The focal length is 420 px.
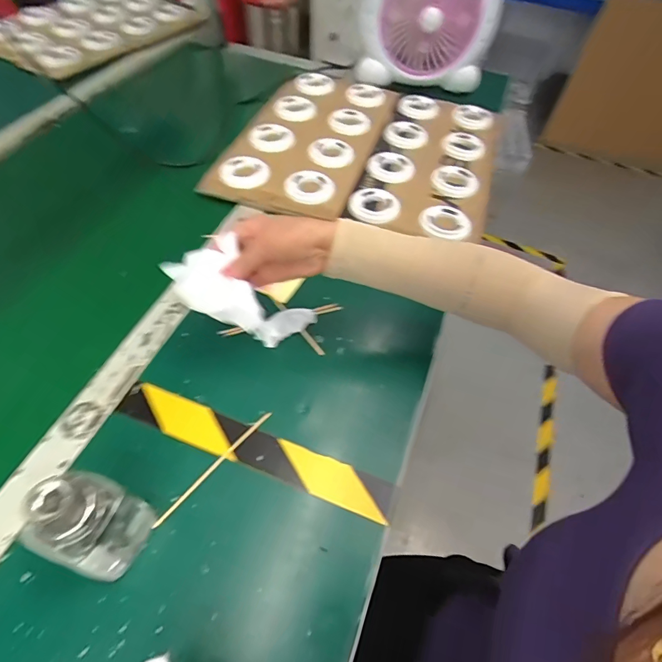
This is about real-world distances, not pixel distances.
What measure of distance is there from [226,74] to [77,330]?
90.4cm

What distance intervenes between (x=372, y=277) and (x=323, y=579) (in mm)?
280

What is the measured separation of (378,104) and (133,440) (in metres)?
0.783

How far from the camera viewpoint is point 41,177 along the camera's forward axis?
0.798 metres

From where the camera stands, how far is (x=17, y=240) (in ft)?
2.727

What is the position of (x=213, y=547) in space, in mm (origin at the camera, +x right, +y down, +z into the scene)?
(-103, 190, 367)

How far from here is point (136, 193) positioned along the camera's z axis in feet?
2.757

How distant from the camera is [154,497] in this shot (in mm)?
385

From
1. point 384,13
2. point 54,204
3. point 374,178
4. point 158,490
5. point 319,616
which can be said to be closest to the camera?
point 319,616

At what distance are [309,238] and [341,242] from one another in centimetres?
3.1

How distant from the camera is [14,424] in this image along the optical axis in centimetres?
86.9

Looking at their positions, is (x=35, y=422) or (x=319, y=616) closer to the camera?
(x=319, y=616)

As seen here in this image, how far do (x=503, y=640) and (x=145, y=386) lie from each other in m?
0.397

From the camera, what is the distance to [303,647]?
33.1 centimetres

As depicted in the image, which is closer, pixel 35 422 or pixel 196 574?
pixel 196 574

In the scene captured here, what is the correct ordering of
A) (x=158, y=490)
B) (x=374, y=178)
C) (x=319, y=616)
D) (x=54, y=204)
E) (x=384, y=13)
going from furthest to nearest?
(x=384, y=13) → (x=54, y=204) → (x=374, y=178) → (x=158, y=490) → (x=319, y=616)

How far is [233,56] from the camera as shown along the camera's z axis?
120.6cm

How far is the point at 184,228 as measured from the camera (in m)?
0.887

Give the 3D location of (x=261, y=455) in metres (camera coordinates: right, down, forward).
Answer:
(-0.069, 0.124, 0.413)

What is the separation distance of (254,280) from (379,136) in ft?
1.705

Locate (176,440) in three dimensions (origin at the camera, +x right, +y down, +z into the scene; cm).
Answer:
(-15.6, 11.0, 41.9)

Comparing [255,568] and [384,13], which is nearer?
[255,568]

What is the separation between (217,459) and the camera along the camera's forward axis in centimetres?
41.1
